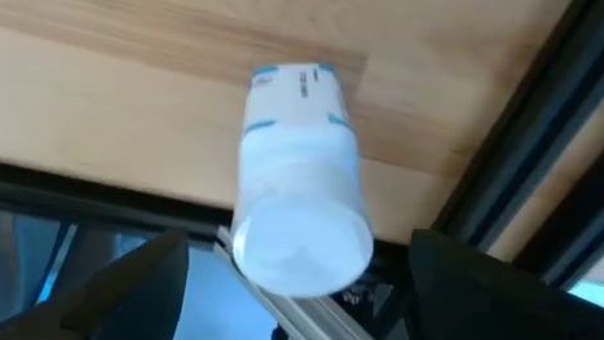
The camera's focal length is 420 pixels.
point x=299, y=166-to-point x=220, y=252 depth gap: 11 cm
sensor-to-point x=484, y=98 distance: 18 cm
point x=233, y=180 depth (from camera): 20 cm
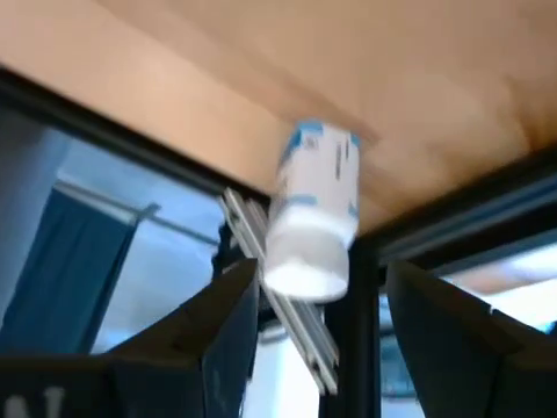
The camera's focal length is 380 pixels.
point x=293, y=308-to-point x=53, y=321 depth gap: 137 cm
sensor-to-point x=157, y=141 distance: 23 cm
point x=492, y=330 depth (from camera): 6 cm
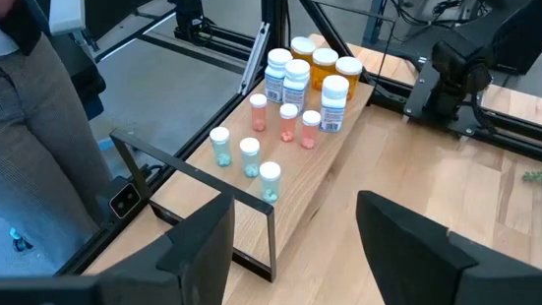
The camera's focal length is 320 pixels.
point x=252, y=183-to-point x=88, y=54 depth gap: 67 cm
sensor-to-point x=323, y=236 distance: 45 cm
point x=496, y=197 depth (from camera): 50 cm
